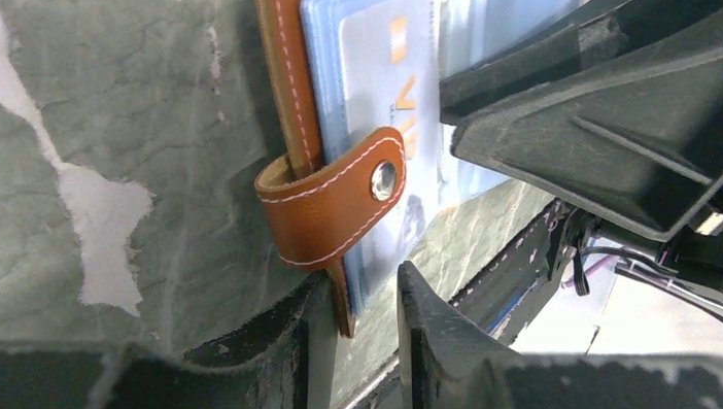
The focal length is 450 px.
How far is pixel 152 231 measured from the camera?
0.10m

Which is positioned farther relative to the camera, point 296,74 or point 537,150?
point 537,150

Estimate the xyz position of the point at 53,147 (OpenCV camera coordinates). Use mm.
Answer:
(-56, -10, 84)

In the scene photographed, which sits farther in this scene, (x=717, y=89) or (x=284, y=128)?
(x=717, y=89)

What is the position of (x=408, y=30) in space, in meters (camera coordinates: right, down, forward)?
(0.013, -0.047, 0.121)

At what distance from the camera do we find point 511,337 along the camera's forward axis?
34.9 cm

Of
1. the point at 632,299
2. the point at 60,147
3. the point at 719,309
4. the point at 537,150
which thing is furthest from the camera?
the point at 632,299

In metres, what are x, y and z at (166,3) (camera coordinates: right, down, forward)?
(-0.038, -0.039, 0.088)

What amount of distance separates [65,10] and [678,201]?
167 millimetres

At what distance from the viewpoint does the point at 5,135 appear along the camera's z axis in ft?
0.26

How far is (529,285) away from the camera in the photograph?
0.34m

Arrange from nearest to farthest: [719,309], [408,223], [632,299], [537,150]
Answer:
[537,150]
[408,223]
[719,309]
[632,299]

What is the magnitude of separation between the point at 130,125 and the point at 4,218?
27 mm

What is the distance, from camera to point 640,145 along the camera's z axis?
0.425 feet

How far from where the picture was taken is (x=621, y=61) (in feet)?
0.40

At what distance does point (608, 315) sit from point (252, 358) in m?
1.04

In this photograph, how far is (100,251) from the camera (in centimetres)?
9.6

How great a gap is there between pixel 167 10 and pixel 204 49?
1.0 cm

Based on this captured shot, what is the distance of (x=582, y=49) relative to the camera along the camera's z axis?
150mm

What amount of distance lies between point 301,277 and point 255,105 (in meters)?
0.06

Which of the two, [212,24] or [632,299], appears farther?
[632,299]

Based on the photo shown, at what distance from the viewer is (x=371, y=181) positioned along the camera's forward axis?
0.11m

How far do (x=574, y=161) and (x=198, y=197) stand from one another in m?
0.11
